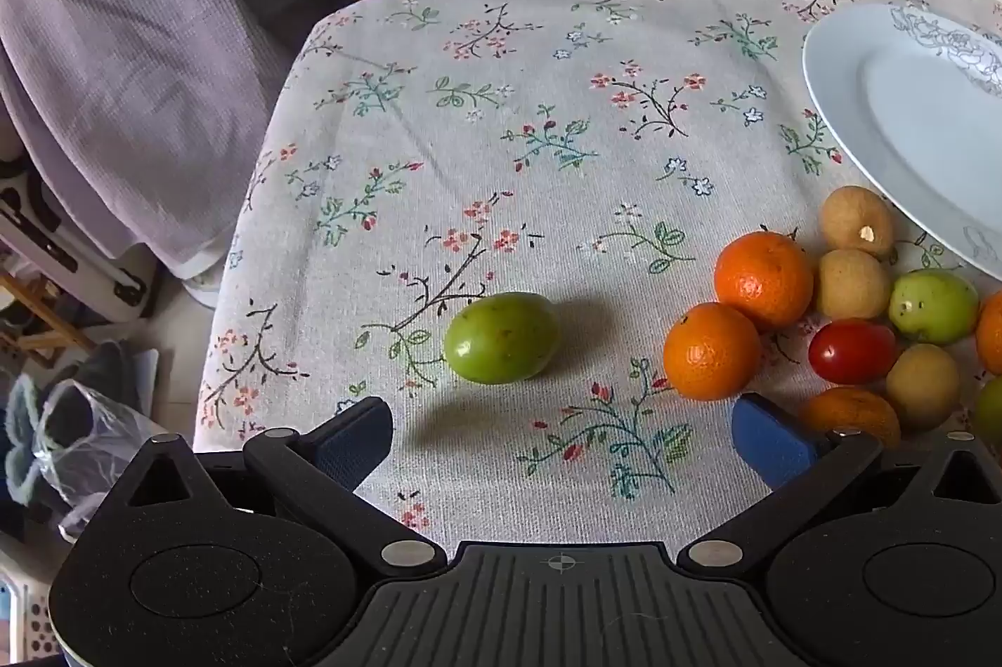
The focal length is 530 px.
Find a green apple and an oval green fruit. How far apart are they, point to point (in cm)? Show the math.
Green apple: pixel (934, 307), depth: about 13.9 cm
Oval green fruit: pixel (501, 339), depth: about 14.7 cm
Difference in the image plane: about 13.8 cm
Depth difference = 14.7 - 13.9 = 0.8 cm
Total distance = sqrt(difference in the image plane^2 + depth difference^2) = sqrt(13.8^2 + 0.8^2) = 13.8 cm
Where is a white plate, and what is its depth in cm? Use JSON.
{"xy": [966, 139], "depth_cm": 19.6}
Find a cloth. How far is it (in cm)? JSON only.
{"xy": [568, 126], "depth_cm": 22.3}
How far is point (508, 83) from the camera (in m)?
0.244
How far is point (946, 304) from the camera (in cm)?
13.8
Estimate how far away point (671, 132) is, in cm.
21.5
